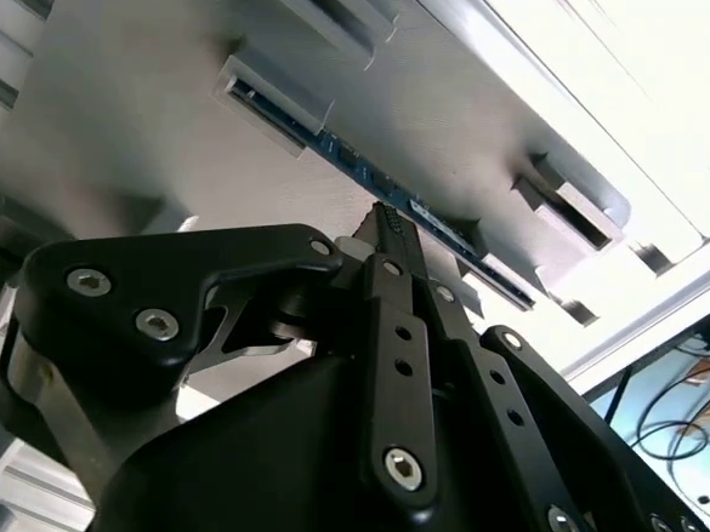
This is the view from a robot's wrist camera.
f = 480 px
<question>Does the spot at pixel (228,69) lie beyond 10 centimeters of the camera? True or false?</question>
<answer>true</answer>
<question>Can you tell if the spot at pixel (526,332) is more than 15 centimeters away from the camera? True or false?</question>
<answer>true</answer>
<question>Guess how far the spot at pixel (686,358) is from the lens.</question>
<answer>Somewhere near 113 centimeters.</answer>
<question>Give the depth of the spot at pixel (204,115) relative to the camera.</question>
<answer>18 centimeters from the camera.</answer>
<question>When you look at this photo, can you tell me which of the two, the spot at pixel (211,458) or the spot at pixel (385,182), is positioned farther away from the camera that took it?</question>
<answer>I'd go with the spot at pixel (385,182).</answer>
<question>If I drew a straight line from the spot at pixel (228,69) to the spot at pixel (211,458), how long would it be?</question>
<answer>Looks like 12 centimeters.</answer>
